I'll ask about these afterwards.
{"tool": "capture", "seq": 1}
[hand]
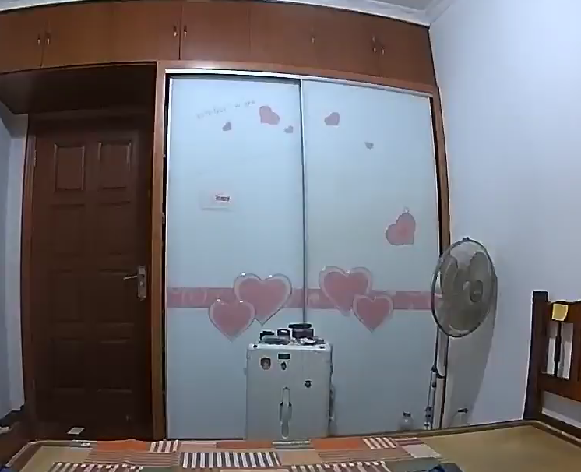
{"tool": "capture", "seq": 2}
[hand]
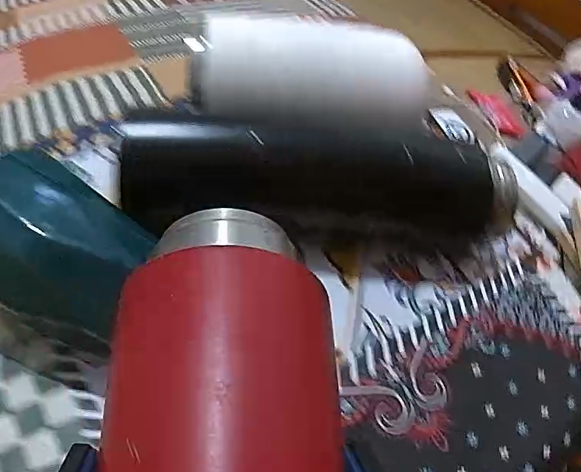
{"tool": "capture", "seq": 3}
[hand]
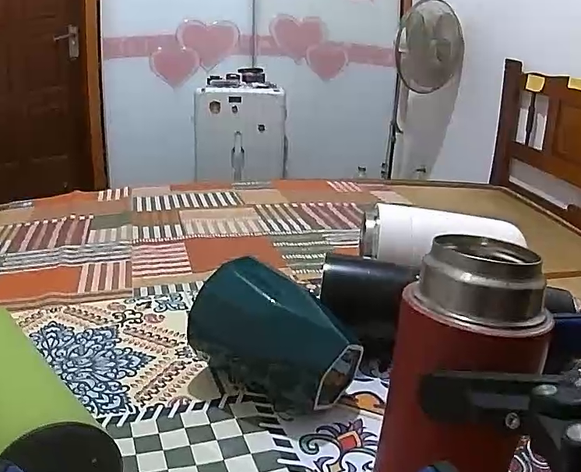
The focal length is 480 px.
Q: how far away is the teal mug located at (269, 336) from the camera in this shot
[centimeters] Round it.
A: 25
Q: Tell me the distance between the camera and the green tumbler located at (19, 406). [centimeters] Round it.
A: 16
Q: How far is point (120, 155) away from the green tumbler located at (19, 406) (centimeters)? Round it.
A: 207
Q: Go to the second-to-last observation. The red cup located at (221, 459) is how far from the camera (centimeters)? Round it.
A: 9
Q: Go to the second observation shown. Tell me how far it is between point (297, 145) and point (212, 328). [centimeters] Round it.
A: 13
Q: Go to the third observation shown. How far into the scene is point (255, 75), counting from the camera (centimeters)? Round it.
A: 192
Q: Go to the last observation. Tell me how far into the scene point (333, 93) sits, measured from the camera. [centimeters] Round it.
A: 228
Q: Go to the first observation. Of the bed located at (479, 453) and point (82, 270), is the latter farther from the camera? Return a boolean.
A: true
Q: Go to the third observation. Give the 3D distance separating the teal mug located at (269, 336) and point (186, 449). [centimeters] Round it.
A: 7
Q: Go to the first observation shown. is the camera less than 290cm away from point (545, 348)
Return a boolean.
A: true
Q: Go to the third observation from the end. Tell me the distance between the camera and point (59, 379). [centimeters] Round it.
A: 256
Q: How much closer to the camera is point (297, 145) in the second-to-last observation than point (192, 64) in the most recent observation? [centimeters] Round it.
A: 183
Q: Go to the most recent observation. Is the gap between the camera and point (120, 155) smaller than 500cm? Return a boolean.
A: true
